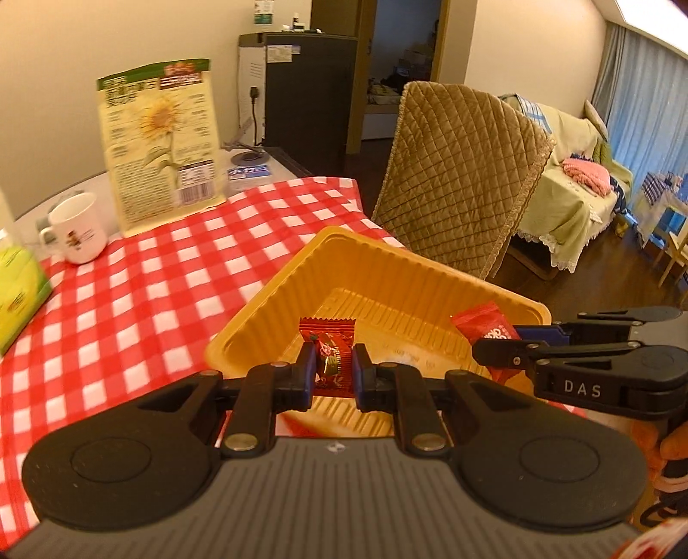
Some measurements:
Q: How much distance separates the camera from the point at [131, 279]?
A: 363 mm or so.
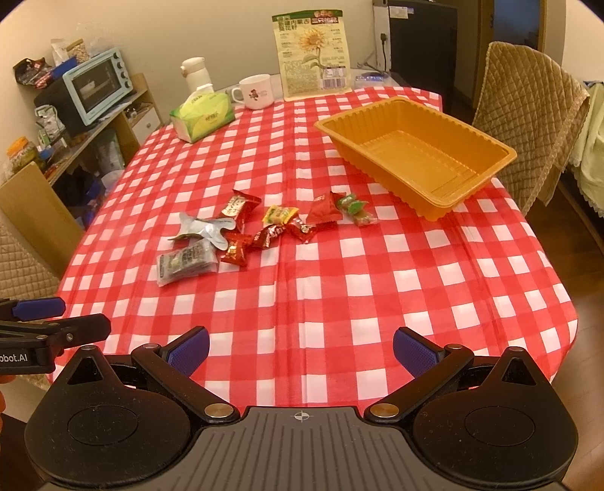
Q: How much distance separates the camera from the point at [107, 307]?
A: 343 mm or so.
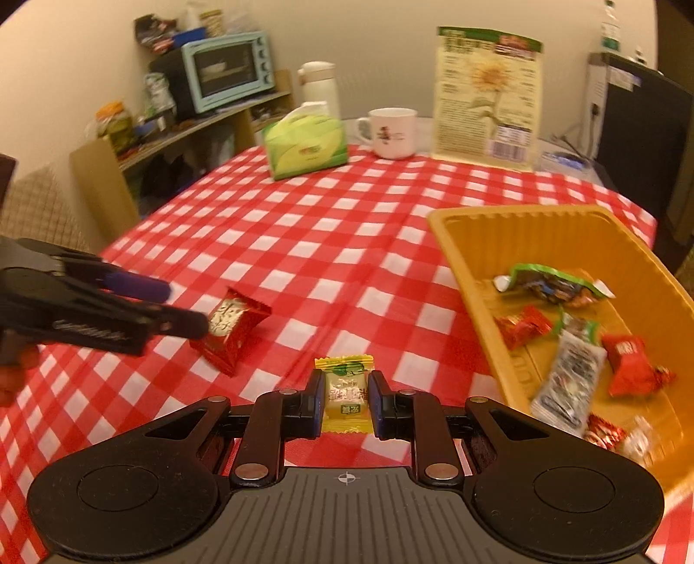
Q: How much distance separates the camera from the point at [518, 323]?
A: 223 mm or so.
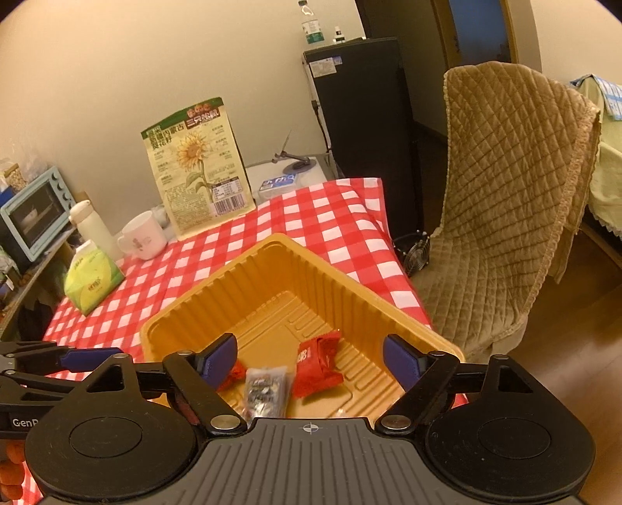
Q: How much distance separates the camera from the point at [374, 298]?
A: 238 mm or so.
